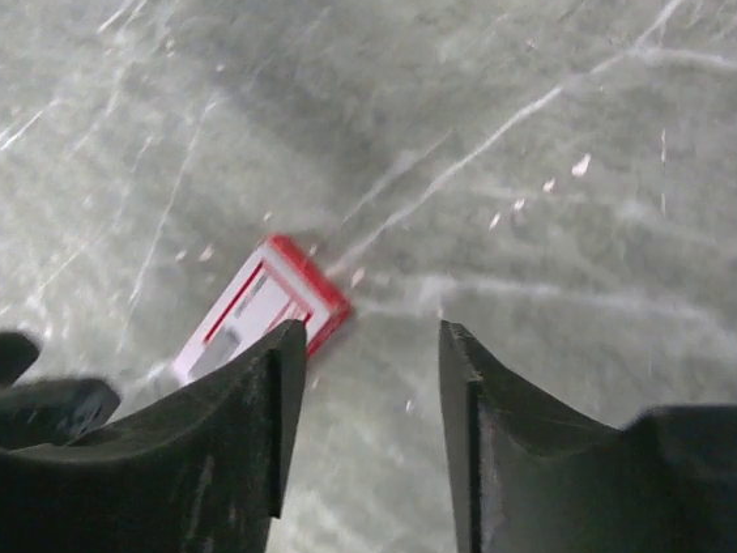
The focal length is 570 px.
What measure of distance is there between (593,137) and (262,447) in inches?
4.89

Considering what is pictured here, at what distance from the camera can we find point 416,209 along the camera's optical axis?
0.619 feet

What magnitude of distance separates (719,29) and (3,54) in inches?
11.51

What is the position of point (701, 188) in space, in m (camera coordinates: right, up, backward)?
(0.092, 0.024, -0.152)

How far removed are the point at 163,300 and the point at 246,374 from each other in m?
0.15

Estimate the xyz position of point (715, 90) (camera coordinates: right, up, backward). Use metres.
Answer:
(0.094, 0.050, -0.148)

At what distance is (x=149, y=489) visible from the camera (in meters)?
0.07

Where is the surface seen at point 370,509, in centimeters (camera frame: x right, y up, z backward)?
(0.1, -8.6, -21.1)

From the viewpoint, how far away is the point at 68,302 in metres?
0.27

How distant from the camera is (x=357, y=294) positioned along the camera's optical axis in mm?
202

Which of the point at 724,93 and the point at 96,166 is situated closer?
the point at 724,93

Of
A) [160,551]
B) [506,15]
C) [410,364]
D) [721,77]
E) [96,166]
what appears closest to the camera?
[160,551]

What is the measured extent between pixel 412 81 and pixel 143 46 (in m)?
0.12

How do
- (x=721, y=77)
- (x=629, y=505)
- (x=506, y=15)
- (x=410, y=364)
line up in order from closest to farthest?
(x=629, y=505)
(x=721, y=77)
(x=506, y=15)
(x=410, y=364)

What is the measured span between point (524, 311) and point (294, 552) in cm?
13.6

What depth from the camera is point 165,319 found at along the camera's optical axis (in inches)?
9.57

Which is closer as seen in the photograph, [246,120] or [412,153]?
[412,153]

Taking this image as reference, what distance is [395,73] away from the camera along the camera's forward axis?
0.609 ft

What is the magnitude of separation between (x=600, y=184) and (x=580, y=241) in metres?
0.02

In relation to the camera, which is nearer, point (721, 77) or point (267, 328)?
point (721, 77)

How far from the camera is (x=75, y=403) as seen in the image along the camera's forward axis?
171 millimetres

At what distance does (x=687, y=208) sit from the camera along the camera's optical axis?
0.505ft

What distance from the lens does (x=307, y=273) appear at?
0.20m
